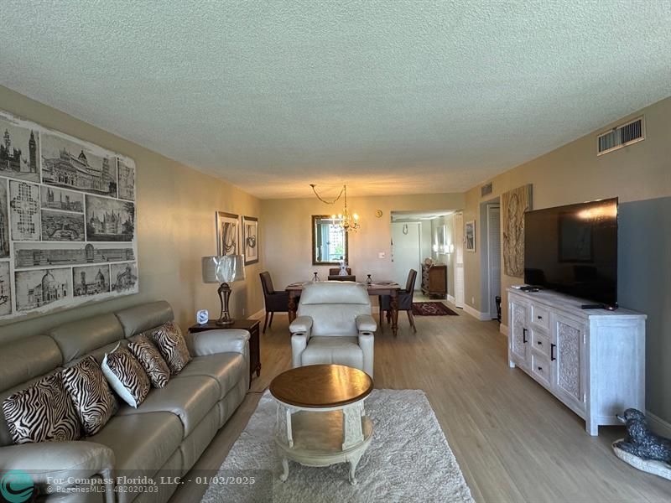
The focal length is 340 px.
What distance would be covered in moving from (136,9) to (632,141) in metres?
3.42

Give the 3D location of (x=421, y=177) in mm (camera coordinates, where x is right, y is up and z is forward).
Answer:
(1304, 1126, 5137)

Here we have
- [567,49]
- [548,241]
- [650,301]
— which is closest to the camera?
[567,49]

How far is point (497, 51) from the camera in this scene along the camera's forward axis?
5.84 feet

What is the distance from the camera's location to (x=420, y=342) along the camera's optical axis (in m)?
4.87

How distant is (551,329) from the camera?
2.99 meters

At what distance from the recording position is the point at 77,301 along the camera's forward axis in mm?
2486

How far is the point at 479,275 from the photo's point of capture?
6.12 m

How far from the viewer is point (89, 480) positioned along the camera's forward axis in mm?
1382

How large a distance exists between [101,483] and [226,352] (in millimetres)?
1609

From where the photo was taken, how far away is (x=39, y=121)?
2.27 meters

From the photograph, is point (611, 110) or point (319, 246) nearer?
point (611, 110)

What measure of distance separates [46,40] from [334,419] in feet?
8.90

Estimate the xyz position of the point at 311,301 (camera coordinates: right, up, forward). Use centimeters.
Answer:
(-28, -57, 390)

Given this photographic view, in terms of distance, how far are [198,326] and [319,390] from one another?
1785 mm

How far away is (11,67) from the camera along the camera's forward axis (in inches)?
72.5

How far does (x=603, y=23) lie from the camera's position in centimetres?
157

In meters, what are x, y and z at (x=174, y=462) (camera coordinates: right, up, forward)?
(-0.92, -1.21, 1.94)

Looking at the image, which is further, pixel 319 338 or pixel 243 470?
pixel 319 338

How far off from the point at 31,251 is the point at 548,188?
186 inches

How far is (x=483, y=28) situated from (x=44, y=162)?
274cm

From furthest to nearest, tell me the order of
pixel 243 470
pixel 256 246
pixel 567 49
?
pixel 256 246, pixel 243 470, pixel 567 49

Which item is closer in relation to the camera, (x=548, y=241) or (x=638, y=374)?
(x=638, y=374)
